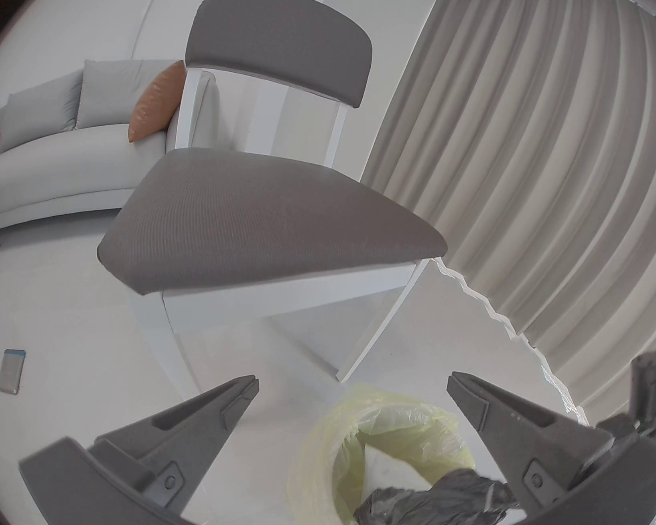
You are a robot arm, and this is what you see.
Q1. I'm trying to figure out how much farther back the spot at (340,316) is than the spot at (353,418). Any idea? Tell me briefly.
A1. That's about 0.489 m.

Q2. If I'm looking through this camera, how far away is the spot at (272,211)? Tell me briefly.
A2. It's about 0.178 m away.

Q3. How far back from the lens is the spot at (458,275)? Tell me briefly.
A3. That's 1.285 m.

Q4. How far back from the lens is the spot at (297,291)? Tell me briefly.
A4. Depth: 0.197 m.

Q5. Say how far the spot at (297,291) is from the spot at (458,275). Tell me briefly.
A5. ~1.439 m

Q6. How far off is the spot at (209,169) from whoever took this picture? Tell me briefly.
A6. 0.236 m.

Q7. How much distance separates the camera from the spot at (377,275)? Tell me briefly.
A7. 0.257 m, roughly.

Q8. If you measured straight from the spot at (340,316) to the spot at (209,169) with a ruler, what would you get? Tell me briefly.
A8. My estimate is 0.607 m.

